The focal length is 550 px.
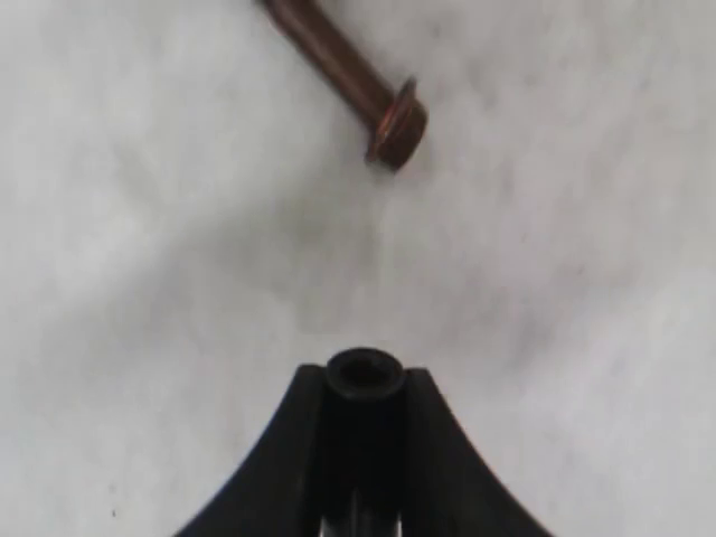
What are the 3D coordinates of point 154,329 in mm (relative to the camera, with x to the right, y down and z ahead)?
(-61, 25, 167)

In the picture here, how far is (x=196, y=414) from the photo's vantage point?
17.3 centimetres

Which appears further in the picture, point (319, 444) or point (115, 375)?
point (115, 375)

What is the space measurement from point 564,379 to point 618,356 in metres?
0.02

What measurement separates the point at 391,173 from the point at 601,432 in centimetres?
12.4

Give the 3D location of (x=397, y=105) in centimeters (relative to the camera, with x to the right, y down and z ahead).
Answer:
(1.1, -4.1, 16.2)

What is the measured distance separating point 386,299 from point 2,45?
0.425ft

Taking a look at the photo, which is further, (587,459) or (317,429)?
(587,459)

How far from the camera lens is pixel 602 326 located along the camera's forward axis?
0.649ft

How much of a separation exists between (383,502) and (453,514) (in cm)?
3.0

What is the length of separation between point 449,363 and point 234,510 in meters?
0.12

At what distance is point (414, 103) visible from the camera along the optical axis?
0.16 meters

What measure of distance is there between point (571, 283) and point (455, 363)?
0.05m

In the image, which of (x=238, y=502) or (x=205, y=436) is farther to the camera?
(x=205, y=436)

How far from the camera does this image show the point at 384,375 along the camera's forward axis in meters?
0.10

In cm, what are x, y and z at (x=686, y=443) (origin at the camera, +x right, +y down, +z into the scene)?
(12.5, 7.6, 21.3)

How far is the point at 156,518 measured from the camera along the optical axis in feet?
0.57

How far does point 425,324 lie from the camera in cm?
18.4

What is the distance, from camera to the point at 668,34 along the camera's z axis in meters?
0.18

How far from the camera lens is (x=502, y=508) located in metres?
0.08

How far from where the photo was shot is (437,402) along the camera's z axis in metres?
0.10
